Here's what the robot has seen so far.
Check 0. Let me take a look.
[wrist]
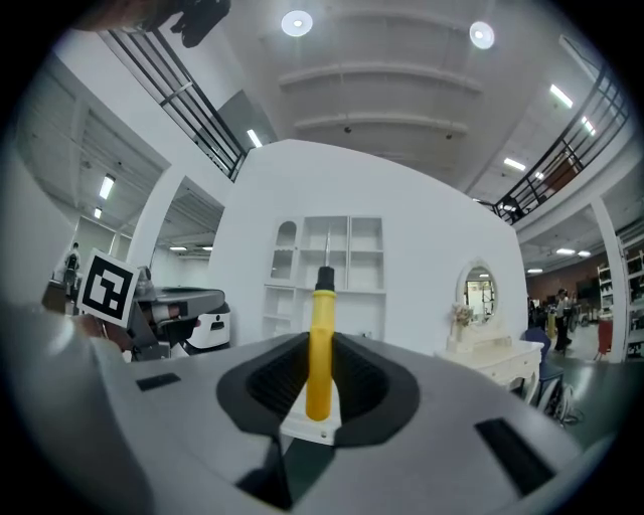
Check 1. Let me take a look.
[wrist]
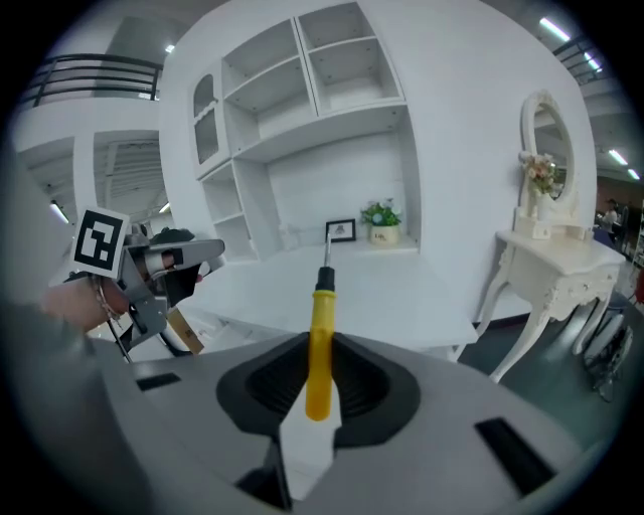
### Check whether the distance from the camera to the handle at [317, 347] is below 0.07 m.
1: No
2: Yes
1: No

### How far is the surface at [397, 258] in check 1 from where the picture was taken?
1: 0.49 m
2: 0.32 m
1: 0.49 m

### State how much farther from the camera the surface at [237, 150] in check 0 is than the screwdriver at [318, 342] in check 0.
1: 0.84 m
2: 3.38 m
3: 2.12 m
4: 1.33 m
3: 2.12 m

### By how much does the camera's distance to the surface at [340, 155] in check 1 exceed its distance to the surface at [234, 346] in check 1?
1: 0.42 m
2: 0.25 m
2: 0.25 m

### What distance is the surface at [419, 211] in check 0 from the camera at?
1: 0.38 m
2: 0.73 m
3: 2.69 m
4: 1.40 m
4: 1.40 m

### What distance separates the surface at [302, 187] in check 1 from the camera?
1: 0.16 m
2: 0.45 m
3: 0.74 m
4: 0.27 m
3: 0.74 m

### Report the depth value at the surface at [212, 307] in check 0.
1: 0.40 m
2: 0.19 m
2: 0.19 m

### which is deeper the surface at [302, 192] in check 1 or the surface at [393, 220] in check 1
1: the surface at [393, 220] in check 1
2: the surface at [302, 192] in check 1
2: the surface at [302, 192] in check 1

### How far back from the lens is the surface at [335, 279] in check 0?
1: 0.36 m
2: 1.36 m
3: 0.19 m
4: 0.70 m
2: 1.36 m

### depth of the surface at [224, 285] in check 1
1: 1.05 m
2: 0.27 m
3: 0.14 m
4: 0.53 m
4: 0.53 m

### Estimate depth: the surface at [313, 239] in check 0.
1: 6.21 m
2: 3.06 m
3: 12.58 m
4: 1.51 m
4: 1.51 m

